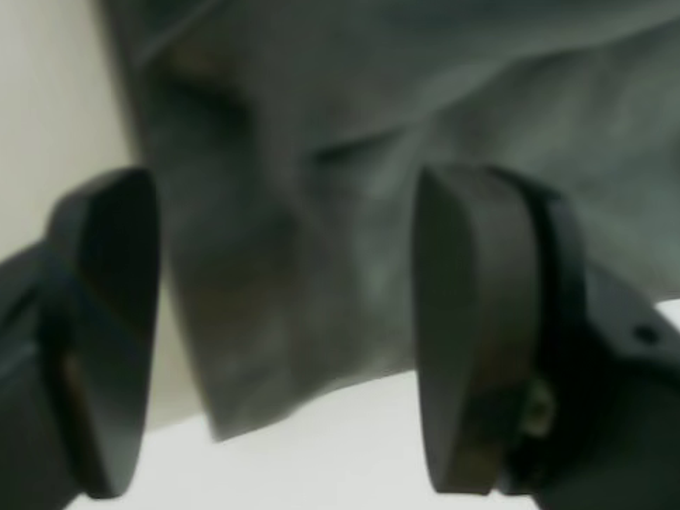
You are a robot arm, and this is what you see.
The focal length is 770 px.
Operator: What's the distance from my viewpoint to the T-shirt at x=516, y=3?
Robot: 5.7 inches.
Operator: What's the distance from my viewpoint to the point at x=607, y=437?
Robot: 3.3 inches.
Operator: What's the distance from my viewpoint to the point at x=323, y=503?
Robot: 6.7 inches.
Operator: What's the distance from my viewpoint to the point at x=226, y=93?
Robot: 5.5 inches.
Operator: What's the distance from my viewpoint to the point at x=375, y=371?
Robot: 6.6 inches.
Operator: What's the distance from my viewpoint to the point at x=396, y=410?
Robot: 6.7 inches.
